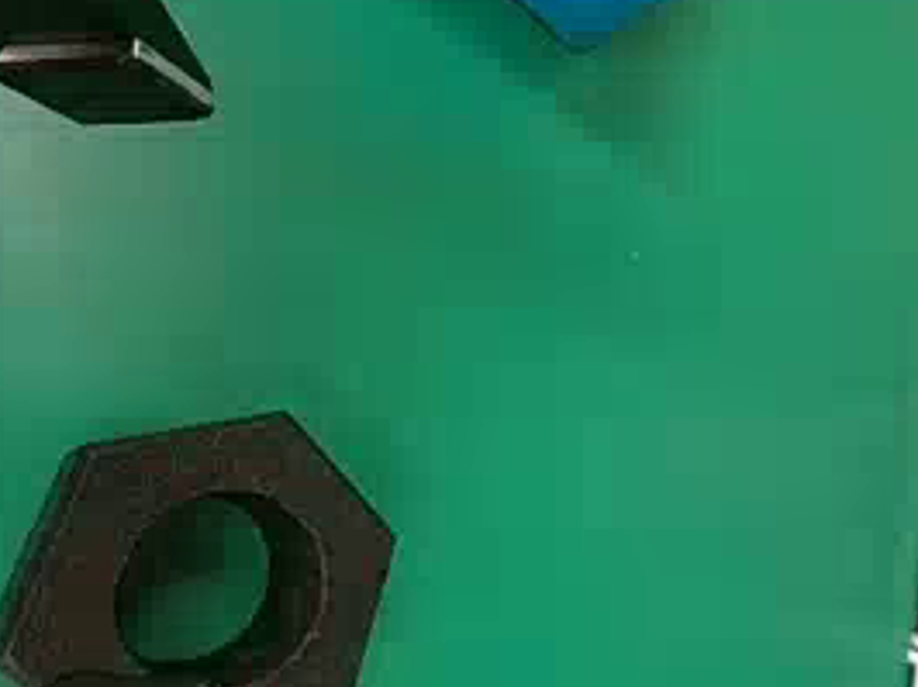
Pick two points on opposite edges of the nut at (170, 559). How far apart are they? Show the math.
Actual span ≈ 9.0 cm
Edges: (56, 485), (354, 679)
Span in pixels = sqrt((354 - 56)^2 + (679 - 485)^2) = 356 px
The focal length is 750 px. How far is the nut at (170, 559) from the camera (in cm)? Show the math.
Depth = focal length * actual span / span in pixels = 750 * 9.0 / 356 = 19.0 cm
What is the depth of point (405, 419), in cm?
27.8
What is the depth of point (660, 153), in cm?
38.0
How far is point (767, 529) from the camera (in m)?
0.404
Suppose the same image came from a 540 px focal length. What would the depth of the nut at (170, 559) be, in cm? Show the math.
Depth = focal length * actual span / span in pixels = 540 * 9.0 / 356 = 13.7 cm
